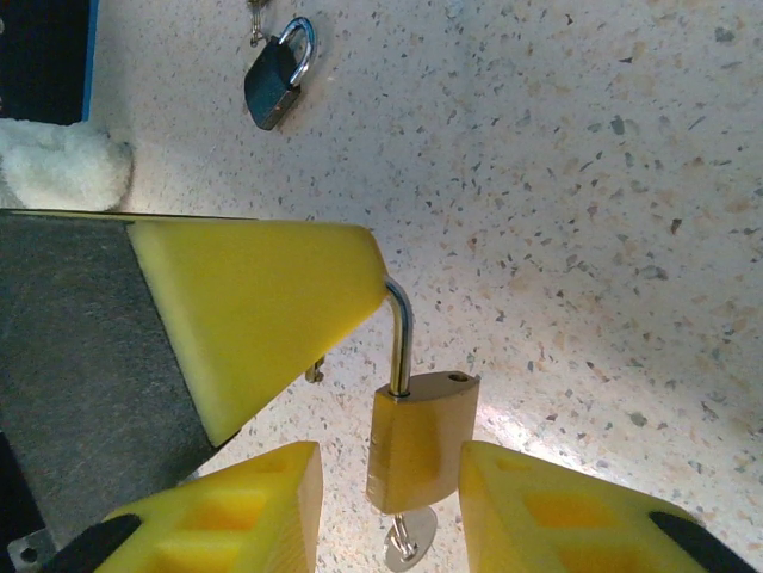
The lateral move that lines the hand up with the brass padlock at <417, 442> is 0.5 cm to the right.
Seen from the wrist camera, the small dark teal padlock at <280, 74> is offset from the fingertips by 4.8 cm to the left.
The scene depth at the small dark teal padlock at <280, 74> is 20.7 cm.
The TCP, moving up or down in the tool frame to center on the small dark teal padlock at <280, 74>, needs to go 6.7 cm up.
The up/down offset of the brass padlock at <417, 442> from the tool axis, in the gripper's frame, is 0.5 cm up.
